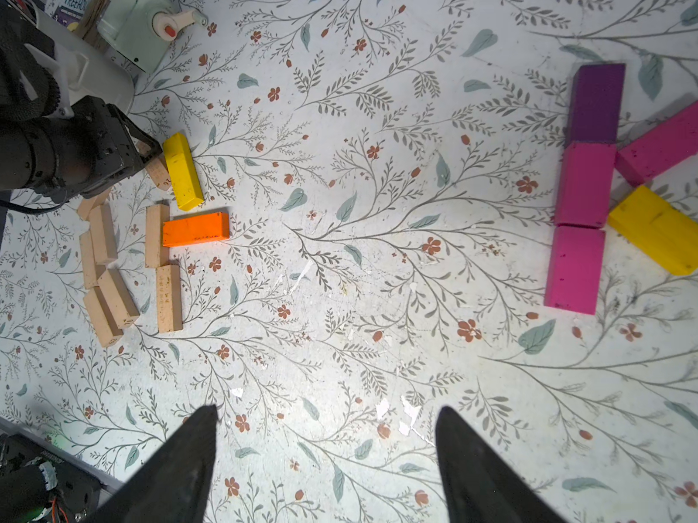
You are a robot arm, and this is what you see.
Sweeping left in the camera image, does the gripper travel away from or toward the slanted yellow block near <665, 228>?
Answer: away from
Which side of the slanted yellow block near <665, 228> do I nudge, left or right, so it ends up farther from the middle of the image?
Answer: left
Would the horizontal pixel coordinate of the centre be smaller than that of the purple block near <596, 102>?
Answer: yes
